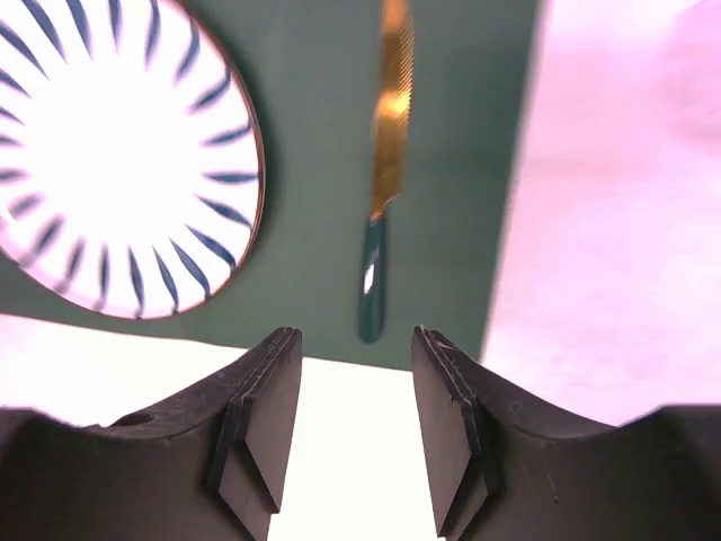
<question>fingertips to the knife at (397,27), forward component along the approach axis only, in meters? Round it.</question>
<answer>0.16</answer>
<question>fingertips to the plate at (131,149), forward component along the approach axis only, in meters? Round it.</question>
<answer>0.15</answer>
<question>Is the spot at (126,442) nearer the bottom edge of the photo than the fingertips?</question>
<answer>yes</answer>
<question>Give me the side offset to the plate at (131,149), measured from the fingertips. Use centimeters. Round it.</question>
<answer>14 to the left</answer>
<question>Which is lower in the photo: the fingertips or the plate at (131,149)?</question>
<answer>the fingertips</answer>
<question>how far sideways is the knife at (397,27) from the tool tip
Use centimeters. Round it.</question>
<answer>2 to the right</answer>
